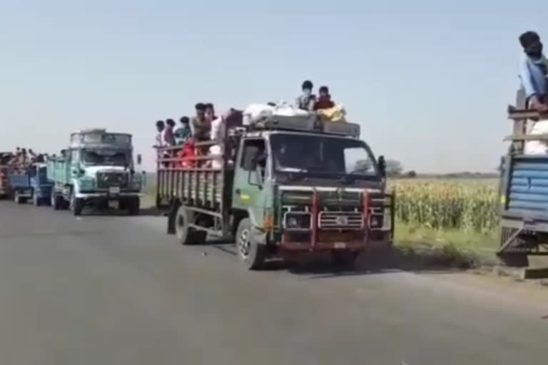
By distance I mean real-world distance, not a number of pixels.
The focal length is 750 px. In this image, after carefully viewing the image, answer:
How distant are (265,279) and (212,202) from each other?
353 centimetres

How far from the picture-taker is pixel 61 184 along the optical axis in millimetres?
29906

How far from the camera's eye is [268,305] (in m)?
9.06

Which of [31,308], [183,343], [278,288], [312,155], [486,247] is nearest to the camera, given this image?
[183,343]

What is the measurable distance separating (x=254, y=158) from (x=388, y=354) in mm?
6386

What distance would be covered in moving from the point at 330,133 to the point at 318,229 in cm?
220

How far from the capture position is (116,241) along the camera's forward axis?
56.3ft

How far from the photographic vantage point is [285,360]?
6438 millimetres

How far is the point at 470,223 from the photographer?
19.8 metres

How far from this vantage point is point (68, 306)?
8906mm

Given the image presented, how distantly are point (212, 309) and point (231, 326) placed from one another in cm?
96

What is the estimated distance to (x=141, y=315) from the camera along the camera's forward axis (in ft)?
27.5

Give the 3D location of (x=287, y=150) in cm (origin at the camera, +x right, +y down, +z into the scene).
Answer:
(22, -54, 1236)

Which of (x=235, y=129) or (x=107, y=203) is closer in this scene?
(x=235, y=129)

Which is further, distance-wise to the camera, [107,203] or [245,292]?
[107,203]

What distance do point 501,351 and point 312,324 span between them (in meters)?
2.05

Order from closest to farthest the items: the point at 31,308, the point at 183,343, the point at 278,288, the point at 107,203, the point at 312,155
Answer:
the point at 183,343, the point at 31,308, the point at 278,288, the point at 312,155, the point at 107,203

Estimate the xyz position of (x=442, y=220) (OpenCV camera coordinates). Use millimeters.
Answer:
(4730, 1075, 21047)

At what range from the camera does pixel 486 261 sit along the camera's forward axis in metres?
13.3

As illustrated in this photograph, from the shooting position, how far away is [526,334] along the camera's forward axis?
24.6 ft

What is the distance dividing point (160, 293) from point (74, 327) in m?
2.23

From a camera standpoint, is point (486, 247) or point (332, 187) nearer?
point (332, 187)

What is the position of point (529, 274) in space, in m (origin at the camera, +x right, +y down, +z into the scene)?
(3.10, 1.12, 9.09)
